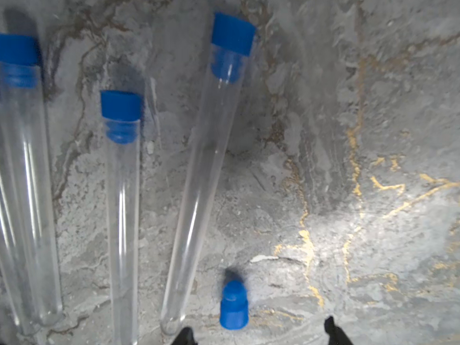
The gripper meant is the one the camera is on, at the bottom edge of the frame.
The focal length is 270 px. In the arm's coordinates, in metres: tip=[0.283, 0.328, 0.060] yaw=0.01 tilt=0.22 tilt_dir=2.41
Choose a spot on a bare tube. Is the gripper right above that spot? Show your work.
Bare tube: at (234, 31)
Going straight down, the gripper lands at: (283, 262)
Gap right in the image ≈ -0.022 m
Gap up in the image ≈ 0.102 m
Image right, in the arm's axes = (cos(yaw), sin(yaw)) = (cos(0.01), sin(0.01)) = (1.000, 0.010)
Image up, in the arm's axes = (-sin(yaw), cos(yaw)) = (-0.010, 1.000)
Move = gap right * image right + gap up * image up = -0.022 * (1.000, 0.010) + 0.102 * (-0.010, 1.000) = (-0.023, 0.102) m
Goal = tip + move = (0.283, 0.328) + (-0.023, 0.102) = (0.260, 0.430) m
Length of the move = sqrt((-0.023)^2 + 0.102^2) = 0.105 m
Lined up (within 0.02 m)? 0.105 >= 0.02, so no
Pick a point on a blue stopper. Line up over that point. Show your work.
Blue stopper: at (234, 307)
Going straight down, the gripper lands at: (283, 262)
Gap right in the image ≈ -0.026 m
Gap up in the image ≈ -0.023 m
Image right, in the arm's axes = (cos(yaw), sin(yaw)) = (cos(0.01), sin(0.01)) = (1.000, 0.010)
Image up, in the arm's axes = (-sin(yaw), cos(yaw)) = (-0.010, 1.000)
Move = gap right * image right + gap up * image up = -0.026 * (1.000, 0.010) + (-0.023) * (-0.010, 1.000) = (-0.026, -0.023) m
Goal = tip + move = (0.283, 0.328) + (-0.026, -0.023) = (0.257, 0.305) m
Length of the move = sqrt((-0.026)^2 + (-0.023)^2) = 0.035 m
Lined up before moving (within 0.02 m)? 0.035 >= 0.02, so no
